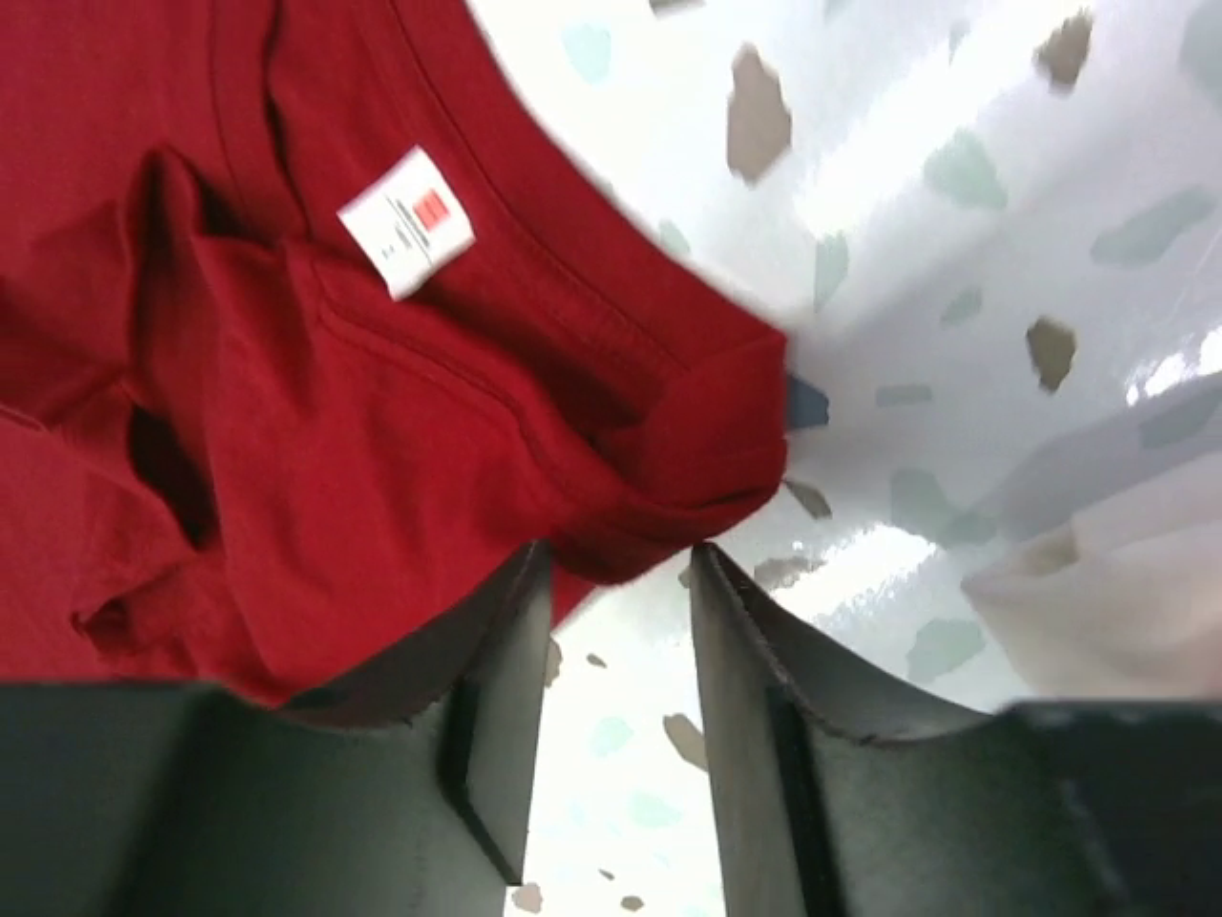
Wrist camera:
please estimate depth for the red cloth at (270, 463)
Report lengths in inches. 8.5 inches.
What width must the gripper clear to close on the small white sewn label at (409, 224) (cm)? 2.5 centimetres.
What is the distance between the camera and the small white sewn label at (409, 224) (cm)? 17.1 centimetres.
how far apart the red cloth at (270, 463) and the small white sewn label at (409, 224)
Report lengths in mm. 88 millimetres.
